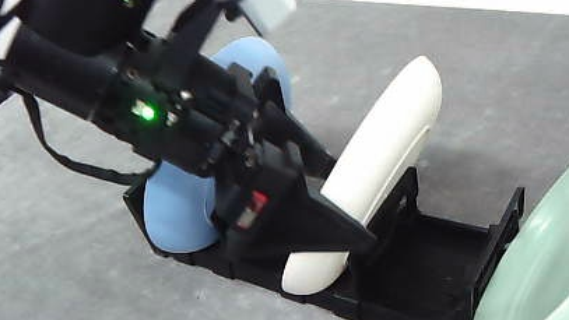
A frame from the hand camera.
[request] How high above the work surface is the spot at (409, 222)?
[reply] Its height is 15 mm.
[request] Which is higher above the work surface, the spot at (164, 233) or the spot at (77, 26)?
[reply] The spot at (77, 26) is higher.
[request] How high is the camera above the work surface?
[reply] It's 410 mm up.
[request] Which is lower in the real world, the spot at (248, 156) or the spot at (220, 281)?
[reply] It's the spot at (220, 281).
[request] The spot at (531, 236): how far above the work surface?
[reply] It's 35 mm up.
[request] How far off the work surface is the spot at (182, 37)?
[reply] Its height is 263 mm.
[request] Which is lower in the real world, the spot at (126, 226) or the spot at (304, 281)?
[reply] It's the spot at (126, 226).
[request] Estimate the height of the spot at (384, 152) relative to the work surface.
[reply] Its height is 164 mm.
